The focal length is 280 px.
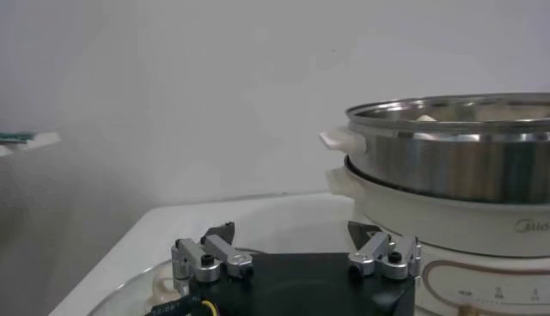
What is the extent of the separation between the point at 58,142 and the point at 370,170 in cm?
67.4

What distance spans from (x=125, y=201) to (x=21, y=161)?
0.776ft

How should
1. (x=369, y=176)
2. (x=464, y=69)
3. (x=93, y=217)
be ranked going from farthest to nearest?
1. (x=93, y=217)
2. (x=464, y=69)
3. (x=369, y=176)

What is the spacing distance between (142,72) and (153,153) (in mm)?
177

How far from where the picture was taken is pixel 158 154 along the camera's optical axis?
646mm

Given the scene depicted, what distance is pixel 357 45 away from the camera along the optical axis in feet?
1.973

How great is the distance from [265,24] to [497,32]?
0.503 meters

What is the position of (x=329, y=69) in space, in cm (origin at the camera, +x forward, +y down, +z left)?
(61.3, -19.9, -11.3)

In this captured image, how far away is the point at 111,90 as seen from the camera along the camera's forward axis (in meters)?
0.602

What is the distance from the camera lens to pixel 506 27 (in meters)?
0.603

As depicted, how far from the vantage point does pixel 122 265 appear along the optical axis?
0.458 metres

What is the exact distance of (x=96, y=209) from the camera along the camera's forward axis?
67.5 cm

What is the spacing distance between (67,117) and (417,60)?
77.8 cm

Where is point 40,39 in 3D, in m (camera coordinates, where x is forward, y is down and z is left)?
(0.566, -0.246, 0.480)

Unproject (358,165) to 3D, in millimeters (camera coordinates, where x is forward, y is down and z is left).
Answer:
(338, 5, -97)

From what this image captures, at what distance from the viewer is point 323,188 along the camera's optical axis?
688 mm

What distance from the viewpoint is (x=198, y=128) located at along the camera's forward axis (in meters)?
0.634

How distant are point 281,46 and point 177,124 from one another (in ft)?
0.928

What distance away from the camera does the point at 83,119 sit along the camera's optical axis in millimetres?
615

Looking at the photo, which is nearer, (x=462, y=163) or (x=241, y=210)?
(x=462, y=163)

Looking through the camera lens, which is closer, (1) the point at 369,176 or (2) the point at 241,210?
(1) the point at 369,176

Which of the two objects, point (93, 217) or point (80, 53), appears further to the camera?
point (93, 217)

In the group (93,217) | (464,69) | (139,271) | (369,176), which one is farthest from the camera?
(93,217)
